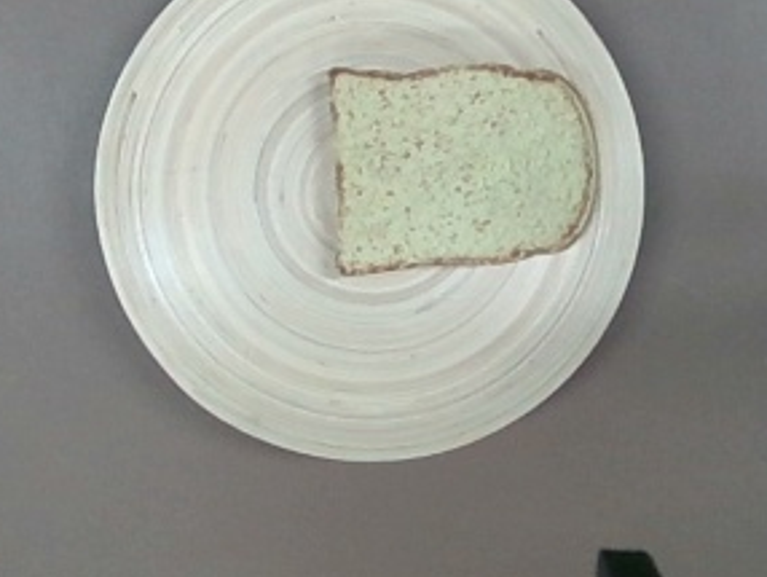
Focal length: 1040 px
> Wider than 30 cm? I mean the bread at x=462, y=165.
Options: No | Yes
No
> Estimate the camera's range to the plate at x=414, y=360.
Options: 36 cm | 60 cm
60 cm
